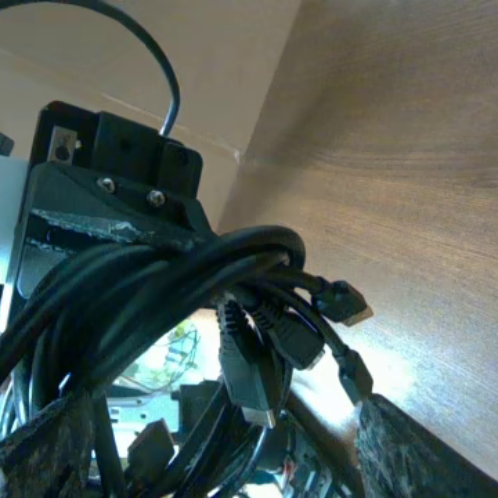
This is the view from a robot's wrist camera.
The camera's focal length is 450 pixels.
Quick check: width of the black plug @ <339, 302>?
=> 15 millimeters
